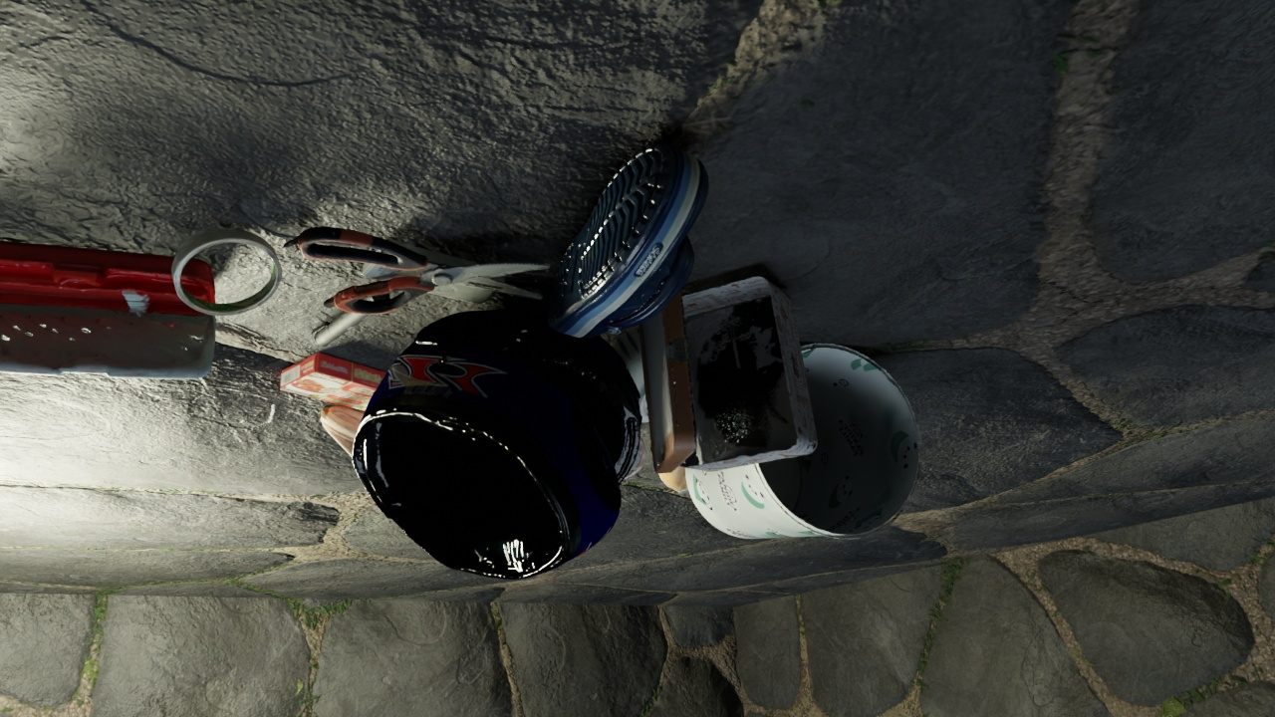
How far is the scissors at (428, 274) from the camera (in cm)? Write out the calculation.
Edge pixels: (284, 246), (526, 290)
Real size across the line of sight ~ 21.5 cm
Size in the image = sqrt((526 - 284)**2 + (290 - 246)**2) = 246 px
Focal length ~ 910 px
Depth = focal length * real size / size in the image = 910 * 21.5 / 246 = 79.5 cm
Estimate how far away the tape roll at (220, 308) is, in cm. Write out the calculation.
Edge pixels: (171, 272), (281, 272)
Real size across the line of sight ~ 9.4 cm
Size in the image = 281 - 171 = 110 px
Depth = focal length * real size / size in the image = 910 * 9.4 / 110 = 77.8 cm
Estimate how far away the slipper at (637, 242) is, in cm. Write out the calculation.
Edge pixels: (693, 155), (580, 338)
Real size across the line of sight ~ 17.8 cm
Size in the image = sqrt((693 - 580)**2 + (338 - 155)**2) = 215 px
Depth = focal length * real size / size in the image = 910 * 17.8 / 215 = 75.3 cm
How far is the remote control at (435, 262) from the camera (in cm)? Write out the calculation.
Edge pixels: (363, 264), (492, 295)
Real size across the line of sight ~ 12.1 cm
Size in the image = sqrt((492 - 363)**2 + (295 - 264)**2) = 133 px
Depth = focal length * real size / size in the image = 910 * 12.1 / 133 = 82.8 cm
